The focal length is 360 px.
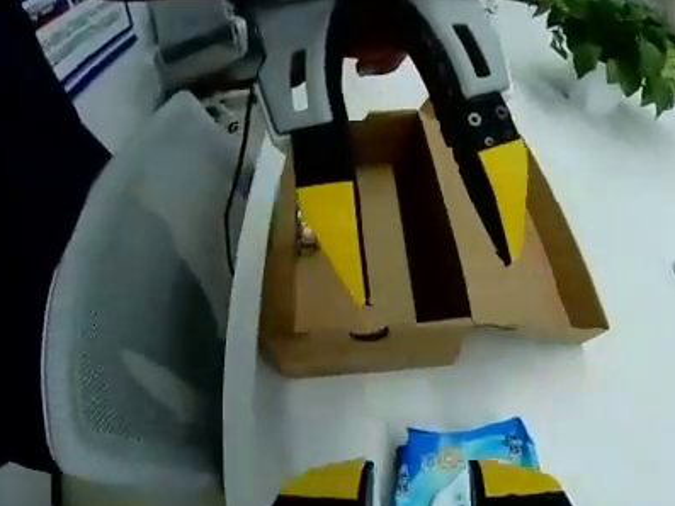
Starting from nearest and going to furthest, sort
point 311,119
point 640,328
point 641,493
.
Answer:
point 311,119
point 641,493
point 640,328

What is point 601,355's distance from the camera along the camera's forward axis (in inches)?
11.26

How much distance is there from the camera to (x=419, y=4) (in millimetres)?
119

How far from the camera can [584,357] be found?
289 millimetres

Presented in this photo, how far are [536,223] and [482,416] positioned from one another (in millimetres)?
243

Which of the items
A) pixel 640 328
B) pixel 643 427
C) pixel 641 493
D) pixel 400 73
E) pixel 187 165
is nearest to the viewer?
pixel 641 493

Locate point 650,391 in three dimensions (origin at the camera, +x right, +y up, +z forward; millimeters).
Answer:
(325, -139, 249)

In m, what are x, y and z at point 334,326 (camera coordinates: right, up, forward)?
(-0.004, -0.072, 0.347)

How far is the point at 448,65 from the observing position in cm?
12.4

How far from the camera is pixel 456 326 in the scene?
0.798 feet

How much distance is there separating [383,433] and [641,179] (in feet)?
1.964

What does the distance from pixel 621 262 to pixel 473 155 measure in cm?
38.6

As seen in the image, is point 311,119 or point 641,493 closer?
point 311,119

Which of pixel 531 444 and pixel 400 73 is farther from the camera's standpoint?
pixel 400 73

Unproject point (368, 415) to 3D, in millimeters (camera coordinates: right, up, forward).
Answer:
(23, -142, 291)

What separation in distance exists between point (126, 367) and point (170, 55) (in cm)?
224.8

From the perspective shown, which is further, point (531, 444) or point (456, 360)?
point (456, 360)

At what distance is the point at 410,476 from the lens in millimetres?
222

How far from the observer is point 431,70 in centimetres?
13.4

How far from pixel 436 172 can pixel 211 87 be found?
2.207 metres

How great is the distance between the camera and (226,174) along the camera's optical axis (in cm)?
50.0

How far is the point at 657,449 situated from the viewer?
20.9 centimetres
